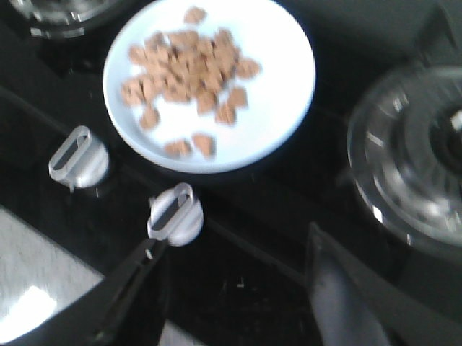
In image terms, is the plate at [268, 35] left of the end effector? Reply YES or NO.
NO.
From the fingertips, how far forward (along the gripper axis) is the plate?
0.264 m.
